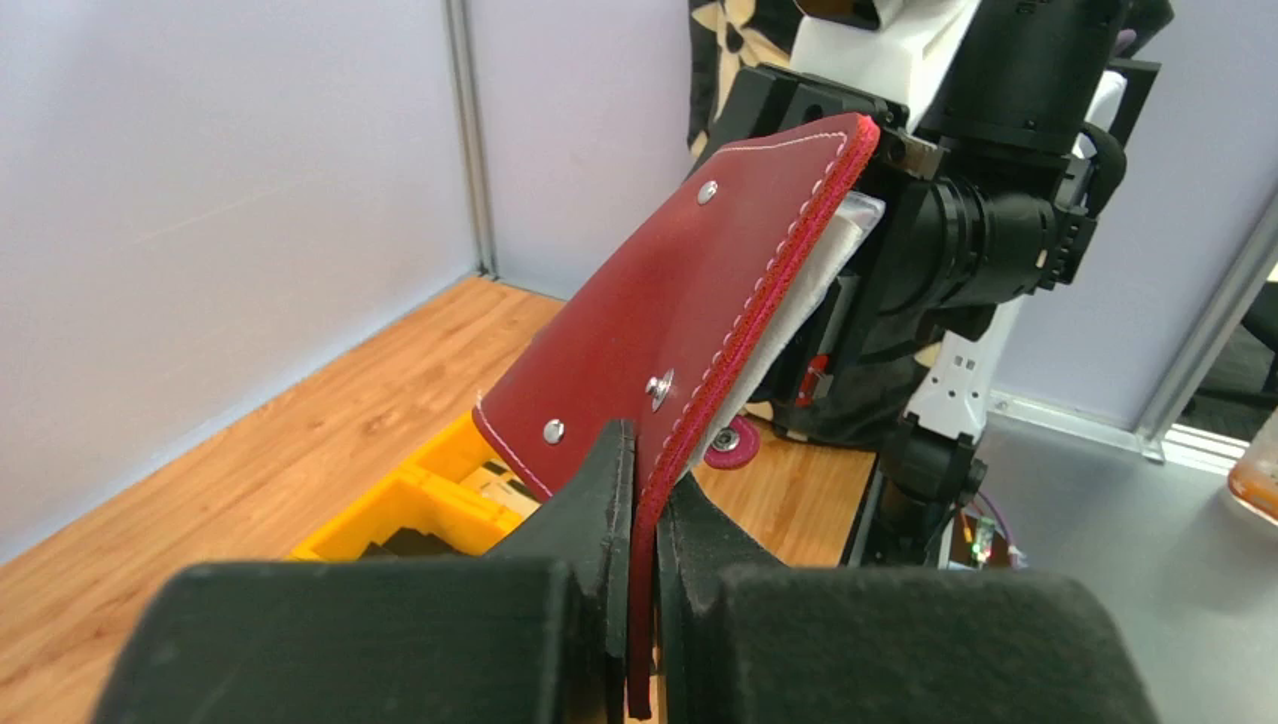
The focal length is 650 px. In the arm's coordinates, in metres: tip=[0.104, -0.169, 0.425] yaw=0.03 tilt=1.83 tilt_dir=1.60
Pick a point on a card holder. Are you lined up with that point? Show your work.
Card holder: pixel (678, 300)
Going straight down, the gripper lands at: (647, 449)
Offset right in the picture ≈ 0.006 m
Offset up in the picture ≈ 0.014 m
Picture right, in the arm's axes = (cos(yaw), sin(yaw)) = (cos(0.03), sin(0.03)) = (1.000, 0.030)
Picture up, in the arm's axes = (-sin(yaw), cos(yaw)) = (-0.030, 1.000)
Move = offset right × picture right + offset up × picture up = 0.006 × (1.000, 0.030) + 0.014 × (-0.030, 1.000) = (0.006, 0.014) m
Goal = tip + move = (0.104, -0.169) + (0.006, 0.014) = (0.110, -0.155) m
Distance to move = √(0.006² + 0.014²) = 0.015 m
Lined up (within 0.02 m)? 0.015 < 0.02, so yes
